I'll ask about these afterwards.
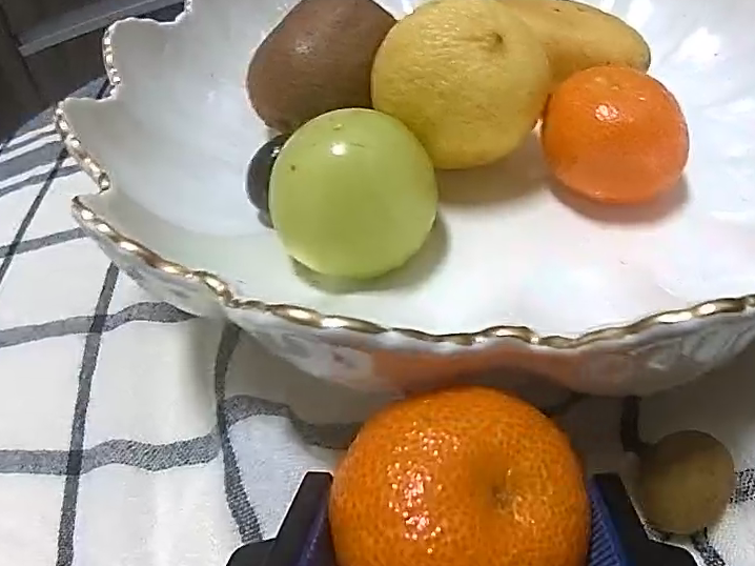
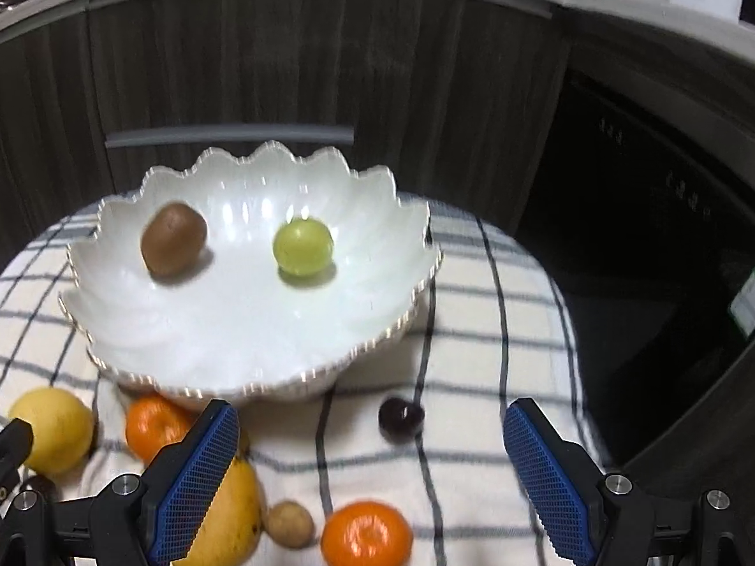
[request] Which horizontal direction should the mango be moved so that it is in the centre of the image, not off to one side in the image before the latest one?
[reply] left
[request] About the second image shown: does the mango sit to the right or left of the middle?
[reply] left
